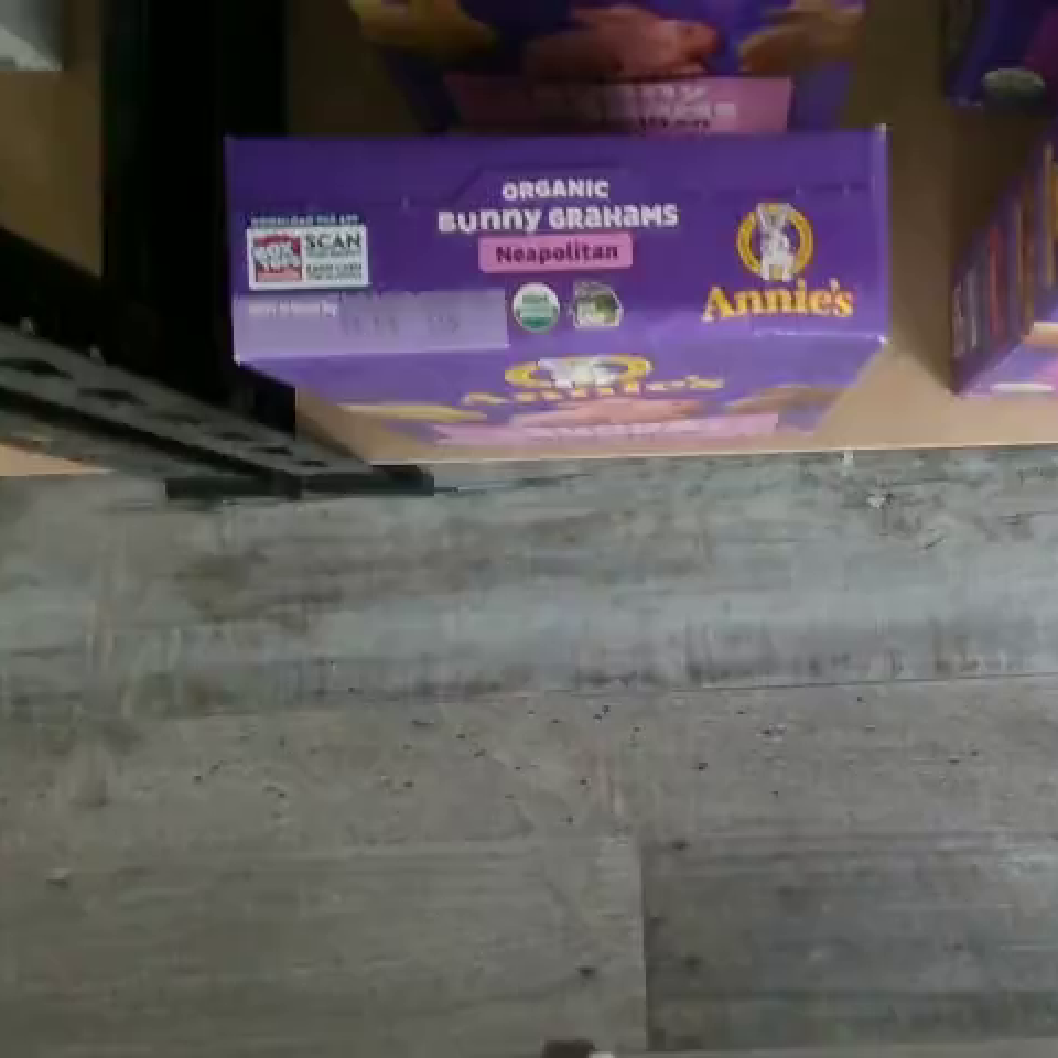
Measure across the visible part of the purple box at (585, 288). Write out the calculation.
Physical size ≈ 13.4 cm
Opposite edges: (234, 294), (886, 284)
Apparent size = √((886 - 234)² + (294 - 284)²) = 652 px
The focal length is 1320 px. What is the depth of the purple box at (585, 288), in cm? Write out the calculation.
Distance from the camera = focal length × physical size / apparent size = 1320 × 13.4 / 652 = 27.1 cm
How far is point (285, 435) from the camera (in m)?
0.39
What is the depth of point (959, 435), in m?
0.48
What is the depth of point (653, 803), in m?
0.54
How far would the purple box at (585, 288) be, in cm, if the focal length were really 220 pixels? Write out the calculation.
Distance from the camera = focal length × physical size / apparent size = 220 × 13.4 / 652 = 4.5 cm
